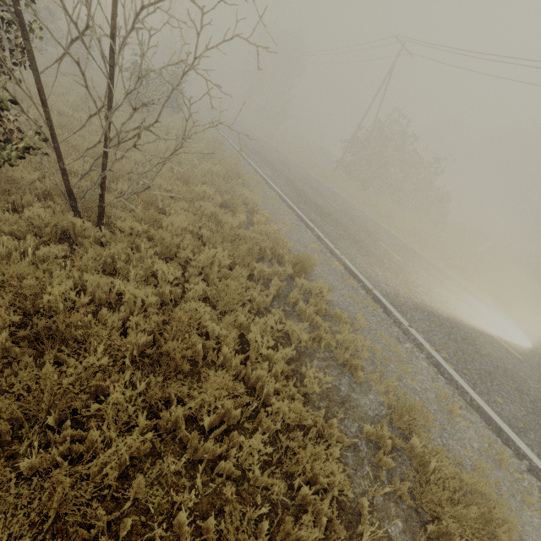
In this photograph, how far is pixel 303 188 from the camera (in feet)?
52.7

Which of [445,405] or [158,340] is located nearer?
[158,340]

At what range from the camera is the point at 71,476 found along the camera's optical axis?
7.83ft

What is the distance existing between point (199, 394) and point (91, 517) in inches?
55.4

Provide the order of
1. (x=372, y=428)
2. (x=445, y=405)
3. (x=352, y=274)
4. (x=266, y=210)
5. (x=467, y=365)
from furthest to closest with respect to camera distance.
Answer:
(x=266, y=210) > (x=352, y=274) > (x=467, y=365) > (x=445, y=405) > (x=372, y=428)

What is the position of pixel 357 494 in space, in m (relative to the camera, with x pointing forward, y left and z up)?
(3.45, -1.11, -2.85)

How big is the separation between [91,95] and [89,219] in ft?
7.89

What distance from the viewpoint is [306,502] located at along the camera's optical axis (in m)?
3.15

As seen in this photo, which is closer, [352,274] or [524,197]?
[352,274]

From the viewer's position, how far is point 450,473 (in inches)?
146

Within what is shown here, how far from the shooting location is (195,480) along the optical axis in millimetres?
2990

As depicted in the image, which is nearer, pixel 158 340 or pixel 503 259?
pixel 158 340

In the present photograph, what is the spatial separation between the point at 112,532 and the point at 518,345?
11213 mm

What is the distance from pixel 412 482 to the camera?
11.6 feet

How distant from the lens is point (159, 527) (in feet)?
8.49

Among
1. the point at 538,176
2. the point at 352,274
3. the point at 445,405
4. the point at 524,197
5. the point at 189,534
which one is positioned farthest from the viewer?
the point at 524,197

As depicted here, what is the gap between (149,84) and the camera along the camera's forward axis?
1598 centimetres

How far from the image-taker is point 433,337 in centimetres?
704

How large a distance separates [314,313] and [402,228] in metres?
15.2

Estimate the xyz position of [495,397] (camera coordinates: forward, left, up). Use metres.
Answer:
(5.85, -4.87, -2.75)

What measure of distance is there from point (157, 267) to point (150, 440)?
277 centimetres
